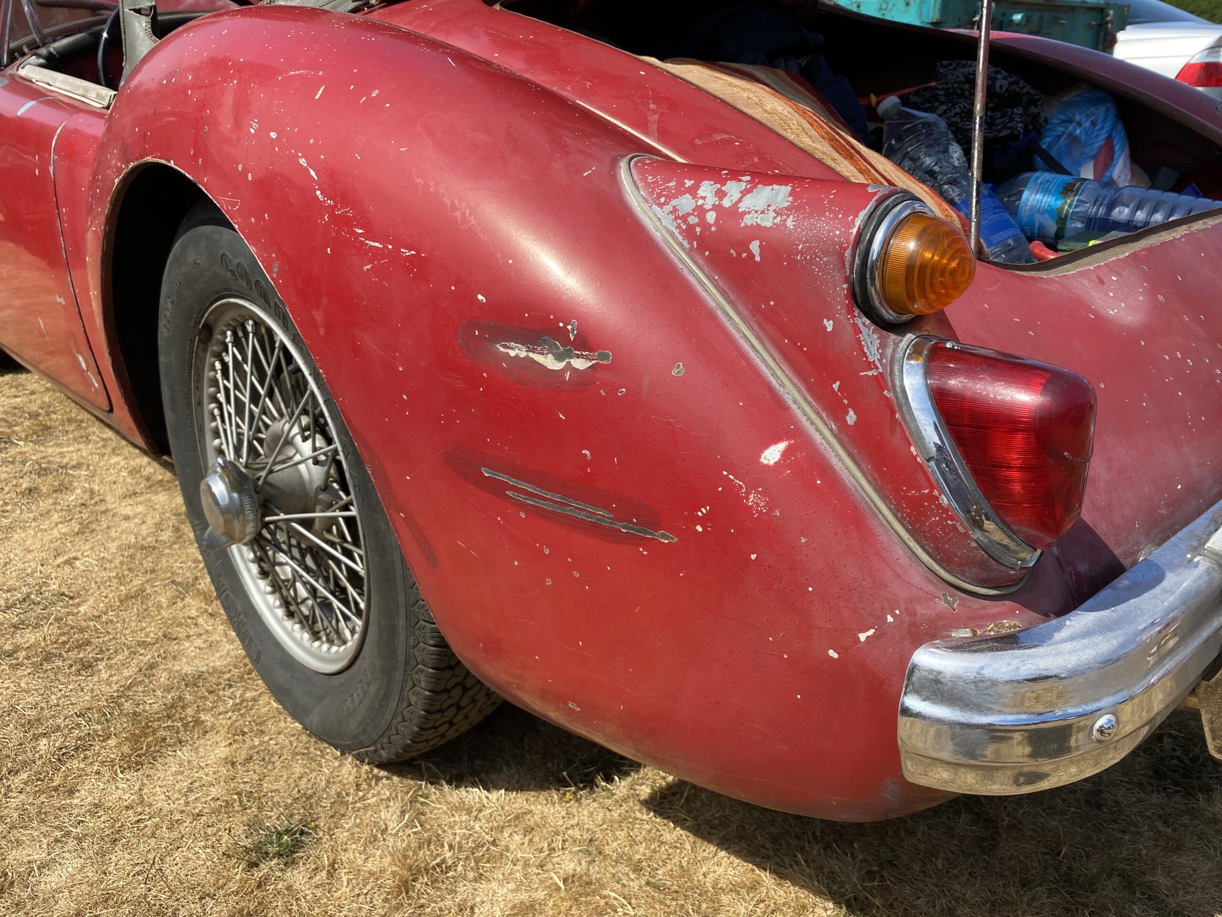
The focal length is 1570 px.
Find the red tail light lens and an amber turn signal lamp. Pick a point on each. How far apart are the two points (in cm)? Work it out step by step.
Red tail light lens: pixel (1018, 434), depth ≈ 102.5 cm
Amber turn signal lamp: pixel (911, 263), depth ≈ 102.7 cm
Offset in the image plane ≈ 13.2 cm
Depth offset = 102.7 − 102.5 = 0.2 cm
Total distance = √(offset in the image plane² + depth offset²) = √(13.2² + 0.2²) = 13.2 cm
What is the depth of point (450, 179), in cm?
112.7
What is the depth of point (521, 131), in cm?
114.0
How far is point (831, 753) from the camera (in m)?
1.079
